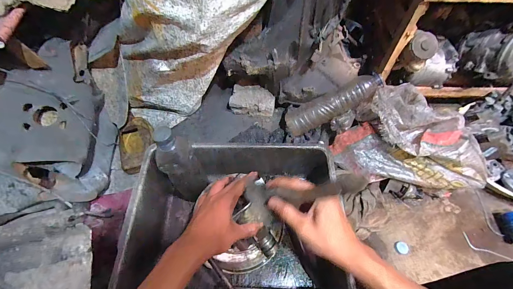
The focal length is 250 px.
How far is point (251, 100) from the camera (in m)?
0.912
